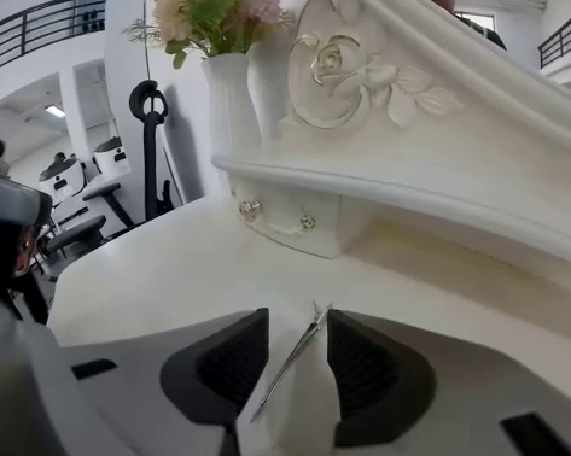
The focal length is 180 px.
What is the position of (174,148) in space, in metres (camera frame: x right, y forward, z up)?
(-0.607, 0.871, 0.424)

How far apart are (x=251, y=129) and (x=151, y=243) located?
24.2 centimetres

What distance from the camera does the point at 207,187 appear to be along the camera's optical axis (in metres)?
0.748

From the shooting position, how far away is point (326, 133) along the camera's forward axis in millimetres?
223

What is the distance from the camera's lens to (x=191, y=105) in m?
0.562

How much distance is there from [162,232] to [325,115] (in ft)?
0.954

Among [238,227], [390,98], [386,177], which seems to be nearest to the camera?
[386,177]

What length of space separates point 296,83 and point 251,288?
26.3 centimetres

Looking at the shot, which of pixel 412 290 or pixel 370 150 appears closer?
pixel 412 290

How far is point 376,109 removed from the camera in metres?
0.169

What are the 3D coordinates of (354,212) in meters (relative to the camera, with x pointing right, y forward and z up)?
(0.065, 0.165, 0.014)

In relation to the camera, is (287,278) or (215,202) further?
(215,202)

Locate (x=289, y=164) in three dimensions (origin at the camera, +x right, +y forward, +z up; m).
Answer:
(0.002, 0.136, 0.049)

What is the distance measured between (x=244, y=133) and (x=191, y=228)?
0.175m

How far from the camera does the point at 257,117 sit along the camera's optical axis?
29.9cm

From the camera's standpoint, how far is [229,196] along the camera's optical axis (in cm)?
33.7

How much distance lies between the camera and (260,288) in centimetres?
15.6

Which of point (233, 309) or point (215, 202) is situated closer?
point (233, 309)

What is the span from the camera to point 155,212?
2.156 ft

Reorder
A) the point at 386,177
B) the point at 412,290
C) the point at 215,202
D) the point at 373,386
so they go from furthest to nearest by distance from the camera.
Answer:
the point at 215,202, the point at 412,290, the point at 386,177, the point at 373,386

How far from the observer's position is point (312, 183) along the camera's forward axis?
4.76 inches

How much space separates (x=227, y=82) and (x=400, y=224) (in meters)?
0.325

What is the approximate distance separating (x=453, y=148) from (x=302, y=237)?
0.578 feet
